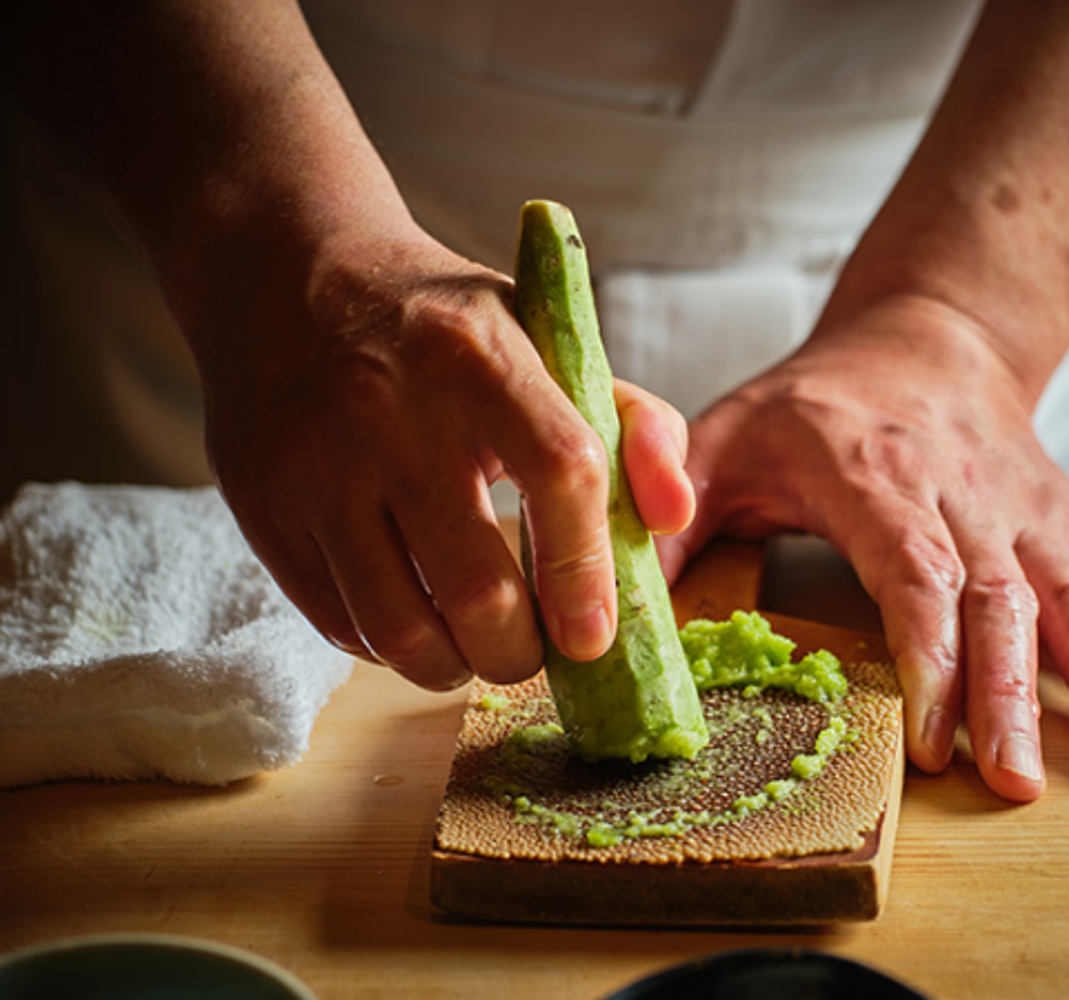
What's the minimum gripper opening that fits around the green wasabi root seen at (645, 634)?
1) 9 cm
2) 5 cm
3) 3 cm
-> 3
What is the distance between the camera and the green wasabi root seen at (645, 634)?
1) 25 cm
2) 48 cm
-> 2
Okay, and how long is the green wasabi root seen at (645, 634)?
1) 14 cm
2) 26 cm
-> 1
